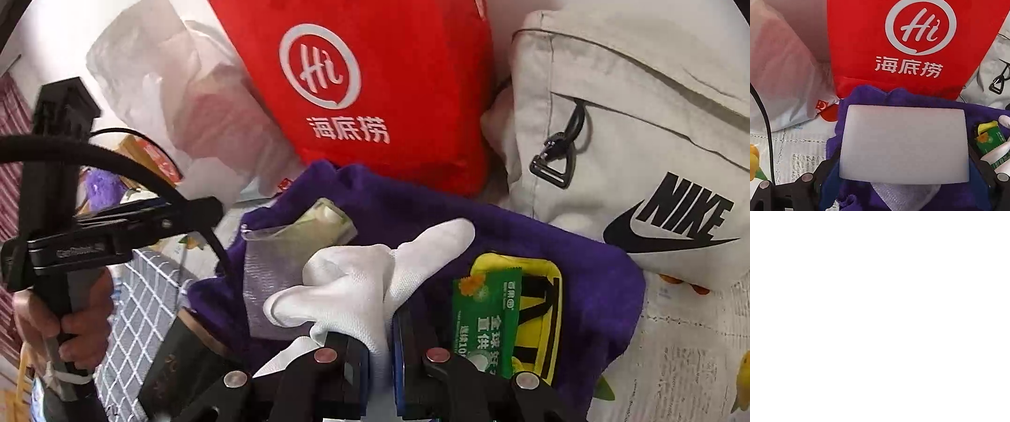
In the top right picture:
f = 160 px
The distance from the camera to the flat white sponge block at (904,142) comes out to 9.5 centimetres.
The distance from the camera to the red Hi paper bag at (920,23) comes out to 16.7 centimetres.
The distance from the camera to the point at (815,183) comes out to 7.3 centimetres.
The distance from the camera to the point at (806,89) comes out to 22.4 centimetres.
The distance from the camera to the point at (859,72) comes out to 23.8 centimetres.
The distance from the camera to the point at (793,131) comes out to 24.1 centimetres.
